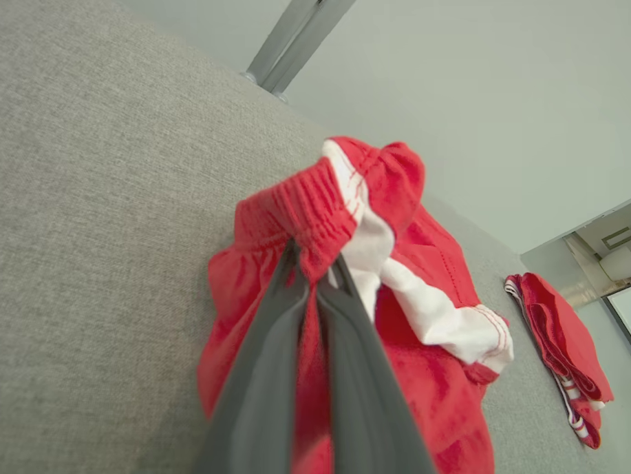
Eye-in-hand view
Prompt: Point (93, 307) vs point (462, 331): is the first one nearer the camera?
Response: Yes

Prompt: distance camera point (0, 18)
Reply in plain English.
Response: In this image, the depth of point (0, 18) is roughly 14.7 cm.

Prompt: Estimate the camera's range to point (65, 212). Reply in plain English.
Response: Point (65, 212) has a depth from the camera of 12.1 cm.

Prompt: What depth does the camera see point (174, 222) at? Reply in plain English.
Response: The distance from the camera to point (174, 222) is 15.1 cm.

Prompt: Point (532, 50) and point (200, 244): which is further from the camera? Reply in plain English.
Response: From the camera's viewpoint, the farther of point (532, 50) and point (200, 244) is point (532, 50).

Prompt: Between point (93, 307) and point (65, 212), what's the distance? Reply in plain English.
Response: The vector from point (93, 307) to point (65, 212) has a length of 3.9 cm.

